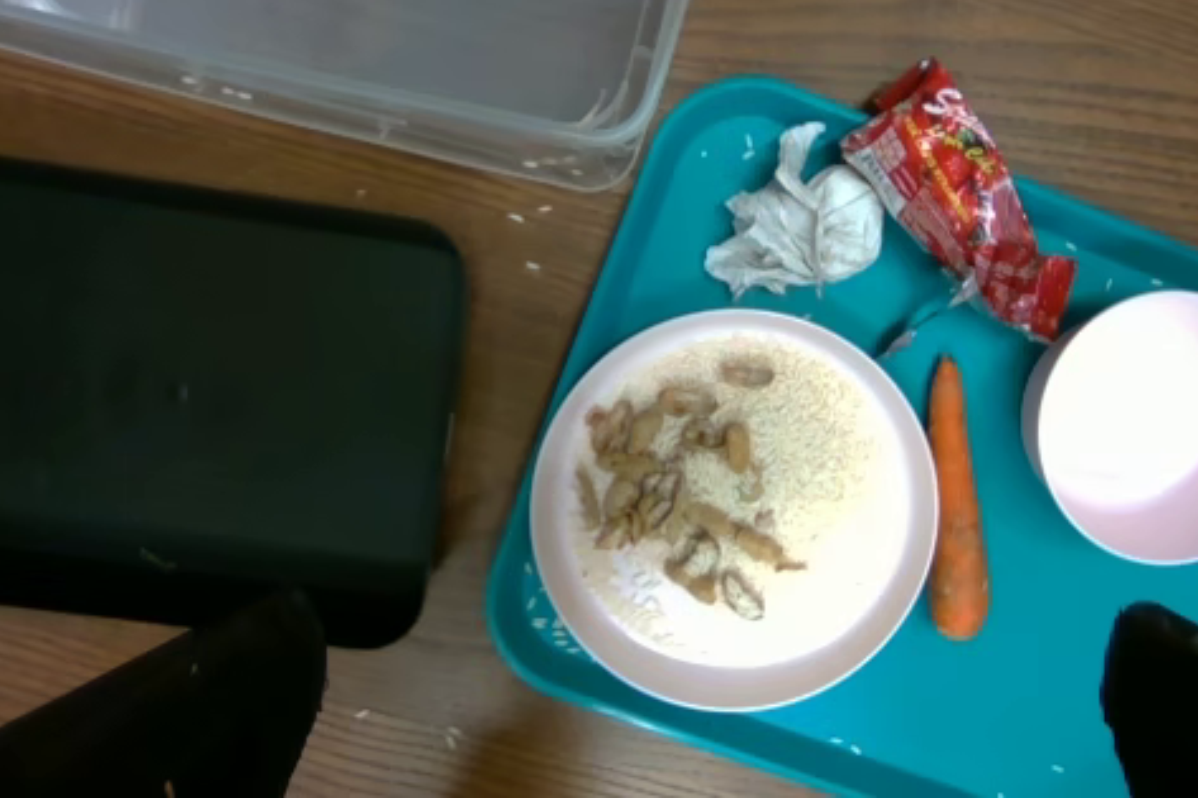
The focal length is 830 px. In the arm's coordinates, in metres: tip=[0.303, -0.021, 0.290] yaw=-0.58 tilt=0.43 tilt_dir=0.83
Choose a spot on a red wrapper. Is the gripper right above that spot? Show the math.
Red wrapper: at (956, 203)
Where the gripper would land: (669, 395)
Offset right in the picture ≈ 0.125 m
Offset up in the picture ≈ 0.087 m
Picture right, in the arm's axes = (cos(yaw), sin(yaw)) = (cos(-0.58), sin(-0.58)) = (0.836, -0.548)
Picture up, in the arm's axes = (-sin(yaw), cos(yaw)) = (0.548, 0.836)
Move = offset right * picture right + offset up * picture up = 0.125 * (0.836, -0.548) + 0.087 * (0.548, 0.836) = (0.152, 0.004) m
Goal = tip + move = (0.303, -0.021) + (0.152, 0.004) = (0.455, -0.017) m
Distance to move = sqrt(0.152^2 + 0.004^2) = 0.152 m
Lined up (within 0.02 m)? 0.152 >= 0.02, so no
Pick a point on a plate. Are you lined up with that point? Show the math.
Plate: at (735, 507)
Where the gripper would land: (669, 395)
Offset right in the picture ≈ 0.030 m
Offset up in the picture ≈ -0.052 m
Picture right, in the arm's axes = (cos(yaw), sin(yaw)) = (cos(-0.58), sin(-0.58)) = (0.836, -0.548)
Picture up, in the arm's axes = (-sin(yaw), cos(yaw)) = (0.548, 0.836)
Move = offset right * picture right + offset up * picture up = 0.030 * (0.836, -0.548) + (-0.052) * (0.548, 0.836) = (-0.003, -0.060) m
Goal = tip + move = (0.303, -0.021) + (-0.003, -0.060) = (0.300, -0.081) m
Distance to move = sqrt((-0.003)^2 + (-0.060)^2) = 0.060 m
Lined up (within 0.02 m)? 0.060 >= 0.02, so no
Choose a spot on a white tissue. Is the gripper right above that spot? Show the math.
White tissue: at (791, 229)
Where the gripper would land: (669, 395)
Offset right in the picture ≈ 0.052 m
Offset up in the picture ≈ 0.074 m
Picture right, in the arm's axes = (cos(yaw), sin(yaw)) = (cos(-0.58), sin(-0.58)) = (0.836, -0.548)
Picture up, in the arm's axes = (-sin(yaw), cos(yaw)) = (0.548, 0.836)
Move = offset right * picture right + offset up * picture up = 0.052 * (0.836, -0.548) + 0.074 * (0.548, 0.836) = (0.084, 0.033) m
Goal = tip + move = (0.303, -0.021) + (0.084, 0.033) = (0.387, 0.012) m
Distance to move = sqrt(0.084^2 + 0.033^2) = 0.090 m
Lined up (within 0.02 m)? 0.090 >= 0.02, so no
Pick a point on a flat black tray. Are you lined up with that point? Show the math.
Flat black tray: at (158, 393)
Where the gripper would land: (669, 395)
Offset right in the picture ≈ -0.236 m
Offset up in the picture ≈ -0.001 m
Picture right, in the arm's axes = (cos(yaw), sin(yaw)) = (cos(-0.58), sin(-0.58)) = (0.836, -0.548)
Picture up, in the arm's axes = (-sin(yaw), cos(yaw)) = (0.548, 0.836)
Move = offset right * picture right + offset up * picture up = -0.236 * (0.836, -0.548) + (-0.001) * (0.548, 0.836) = (-0.198, 0.128) m
Goal = tip + move = (0.303, -0.021) + (-0.198, 0.128) = (0.105, 0.107) m
Distance to move = sqrt((-0.198)^2 + 0.128^2) = 0.236 m
Lined up (within 0.02 m)? 0.236 >= 0.02, so no
